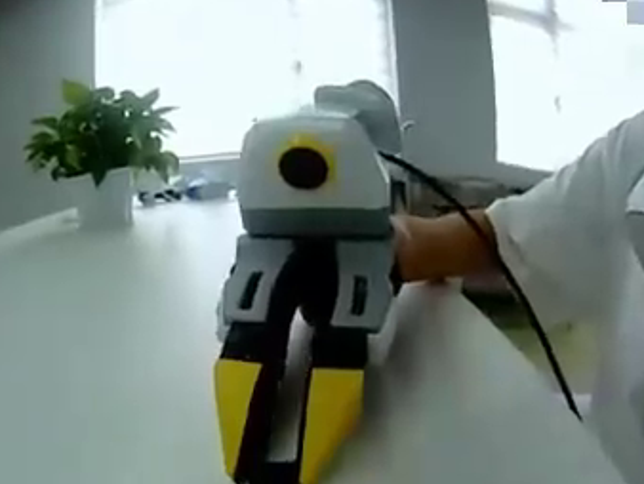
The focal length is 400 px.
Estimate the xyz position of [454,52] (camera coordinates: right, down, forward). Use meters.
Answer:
(0.852, -1.231, 2.266)

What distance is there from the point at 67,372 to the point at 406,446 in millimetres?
205

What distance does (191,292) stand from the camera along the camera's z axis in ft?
1.15

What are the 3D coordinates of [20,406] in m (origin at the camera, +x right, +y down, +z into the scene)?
(-0.169, 0.084, 0.166)

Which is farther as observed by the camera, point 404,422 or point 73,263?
point 73,263

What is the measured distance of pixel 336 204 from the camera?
0.20 m

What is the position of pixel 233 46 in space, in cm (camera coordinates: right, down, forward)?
(-47.6, -122.3, 223.3)

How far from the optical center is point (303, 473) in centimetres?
12.9

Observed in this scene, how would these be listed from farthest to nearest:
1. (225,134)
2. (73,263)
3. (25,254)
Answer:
(225,134) → (25,254) → (73,263)

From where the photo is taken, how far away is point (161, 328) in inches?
10.78

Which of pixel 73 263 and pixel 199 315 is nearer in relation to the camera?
pixel 199 315

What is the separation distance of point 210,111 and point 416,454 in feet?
7.99

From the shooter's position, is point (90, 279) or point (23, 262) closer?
point (90, 279)

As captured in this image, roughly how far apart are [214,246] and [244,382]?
394 mm

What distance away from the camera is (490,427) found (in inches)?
6.71

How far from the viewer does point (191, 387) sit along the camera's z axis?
199 mm

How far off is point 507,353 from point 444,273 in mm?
115

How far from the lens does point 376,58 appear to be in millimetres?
2330

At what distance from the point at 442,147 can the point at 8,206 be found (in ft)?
9.24

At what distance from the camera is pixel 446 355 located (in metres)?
0.24

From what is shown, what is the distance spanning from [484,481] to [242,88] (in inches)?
96.56

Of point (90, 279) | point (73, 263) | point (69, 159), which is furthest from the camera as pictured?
point (69, 159)

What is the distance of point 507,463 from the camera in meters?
0.14
